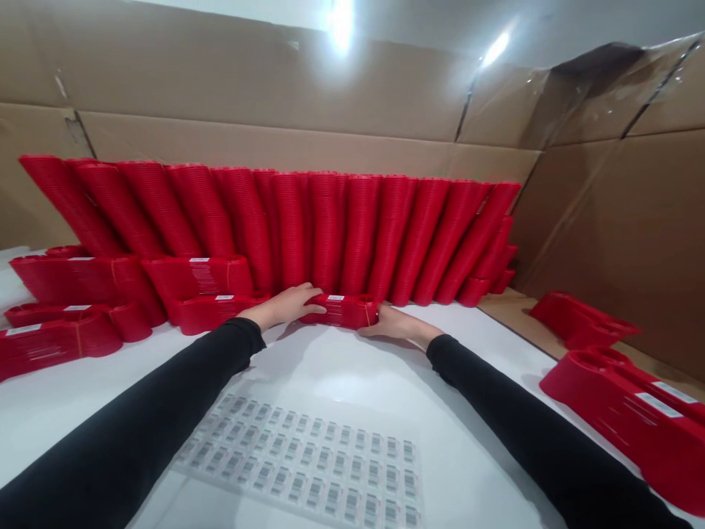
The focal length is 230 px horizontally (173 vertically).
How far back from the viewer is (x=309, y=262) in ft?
1.48

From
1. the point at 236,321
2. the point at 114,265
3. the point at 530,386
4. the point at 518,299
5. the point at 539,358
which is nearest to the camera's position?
the point at 236,321

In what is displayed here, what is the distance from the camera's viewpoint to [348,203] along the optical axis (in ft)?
1.30

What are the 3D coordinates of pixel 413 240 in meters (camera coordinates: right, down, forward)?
(0.116, -0.062, 0.458)

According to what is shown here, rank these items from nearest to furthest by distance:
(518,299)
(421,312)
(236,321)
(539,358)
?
(236,321), (539,358), (421,312), (518,299)

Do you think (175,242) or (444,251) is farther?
(444,251)

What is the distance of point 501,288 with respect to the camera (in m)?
0.62

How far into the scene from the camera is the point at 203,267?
13.80 inches

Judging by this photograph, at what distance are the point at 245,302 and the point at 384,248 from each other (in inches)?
10.99

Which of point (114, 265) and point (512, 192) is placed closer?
point (114, 265)

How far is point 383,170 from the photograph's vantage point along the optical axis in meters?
0.52

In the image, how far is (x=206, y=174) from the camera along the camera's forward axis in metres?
0.32

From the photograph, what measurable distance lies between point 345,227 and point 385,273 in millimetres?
148

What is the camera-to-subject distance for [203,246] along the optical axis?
376 mm

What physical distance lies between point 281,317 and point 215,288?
0.15 meters

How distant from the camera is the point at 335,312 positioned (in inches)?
16.10

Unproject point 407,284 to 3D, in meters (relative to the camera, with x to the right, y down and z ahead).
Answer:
(0.115, 0.057, 0.509)

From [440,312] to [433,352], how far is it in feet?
0.72

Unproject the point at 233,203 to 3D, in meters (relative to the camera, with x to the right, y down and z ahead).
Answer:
(-0.187, -0.127, 0.347)

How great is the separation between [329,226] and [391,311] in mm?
216

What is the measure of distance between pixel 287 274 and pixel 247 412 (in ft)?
0.86

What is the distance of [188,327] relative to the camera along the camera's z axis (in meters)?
0.36

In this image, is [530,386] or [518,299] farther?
[518,299]
